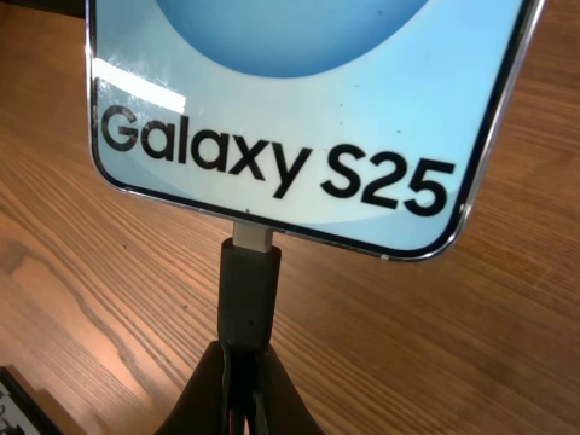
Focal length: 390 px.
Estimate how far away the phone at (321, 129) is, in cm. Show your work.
Physical span ≈ 6.7 cm
Endpoints: (91, 129), (497, 129)
Apparent span = 497 - 91 = 406 px
Distance = focal length * physical span / apparent span = 390 * 6.7 / 406 = 6.4 cm
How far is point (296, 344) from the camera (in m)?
0.338
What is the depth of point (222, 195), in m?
0.070
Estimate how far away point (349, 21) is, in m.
0.056
